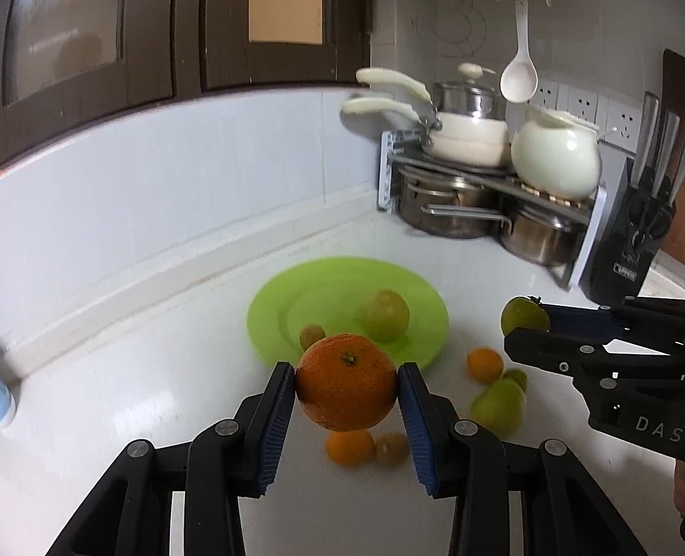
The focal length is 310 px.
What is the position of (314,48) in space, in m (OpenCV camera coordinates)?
(-0.052, -0.421, 0.451)

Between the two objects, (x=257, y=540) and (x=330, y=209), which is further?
(x=330, y=209)

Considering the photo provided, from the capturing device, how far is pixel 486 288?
1.329 ft

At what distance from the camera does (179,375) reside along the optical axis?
0.278 meters

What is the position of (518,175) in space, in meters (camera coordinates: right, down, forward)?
(0.279, -0.166, 0.414)

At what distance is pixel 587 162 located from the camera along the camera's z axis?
12.34 inches

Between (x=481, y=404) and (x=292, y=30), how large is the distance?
2.020 feet

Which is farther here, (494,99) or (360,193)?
(360,193)

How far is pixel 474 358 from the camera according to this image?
27.1 centimetres

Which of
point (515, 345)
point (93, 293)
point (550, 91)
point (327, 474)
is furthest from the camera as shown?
point (550, 91)

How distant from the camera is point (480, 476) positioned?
0.173ft

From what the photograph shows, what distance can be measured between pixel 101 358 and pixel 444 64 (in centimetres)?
76.0

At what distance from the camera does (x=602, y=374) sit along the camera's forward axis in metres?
0.085

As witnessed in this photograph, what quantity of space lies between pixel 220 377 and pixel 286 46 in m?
0.516

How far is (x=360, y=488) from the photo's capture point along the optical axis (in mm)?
192

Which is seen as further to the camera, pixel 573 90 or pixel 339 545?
pixel 573 90

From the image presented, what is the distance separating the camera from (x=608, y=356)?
0.089 m

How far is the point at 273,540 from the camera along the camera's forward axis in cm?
15.3

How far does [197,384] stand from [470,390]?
26.9 cm

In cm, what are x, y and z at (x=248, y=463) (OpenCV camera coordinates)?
(-2.3, 4.5, 6.3)

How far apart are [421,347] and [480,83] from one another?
479mm

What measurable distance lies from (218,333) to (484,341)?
1.004 ft

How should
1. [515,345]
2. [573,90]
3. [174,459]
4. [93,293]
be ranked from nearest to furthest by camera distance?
[174,459]
[515,345]
[93,293]
[573,90]
